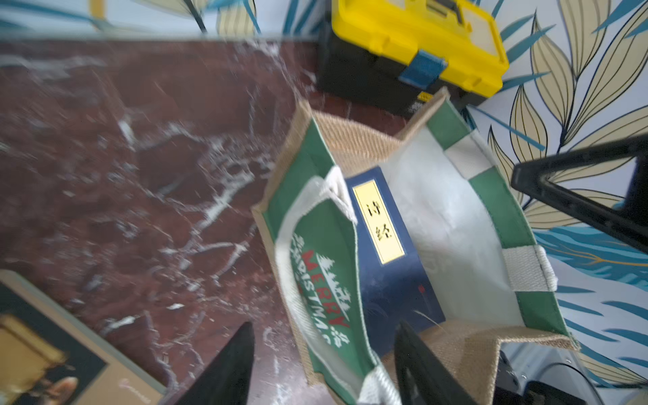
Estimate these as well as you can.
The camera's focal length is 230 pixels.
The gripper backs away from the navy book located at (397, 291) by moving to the left.
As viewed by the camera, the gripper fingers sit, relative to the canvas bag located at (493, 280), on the left.
